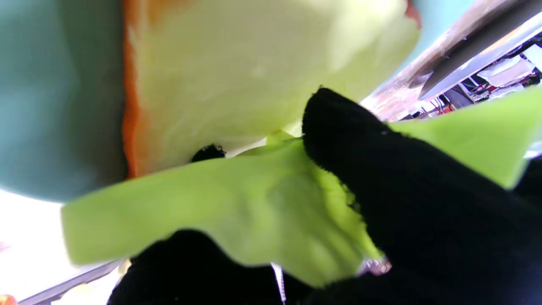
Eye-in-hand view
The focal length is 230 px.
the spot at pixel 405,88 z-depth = 0.31 m.
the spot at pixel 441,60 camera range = 0.26 m.
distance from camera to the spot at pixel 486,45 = 0.22 m.
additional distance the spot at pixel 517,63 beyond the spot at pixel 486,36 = 1.68 m.
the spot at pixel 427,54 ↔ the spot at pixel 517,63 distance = 2.70 m.
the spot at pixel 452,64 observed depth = 0.25 m.
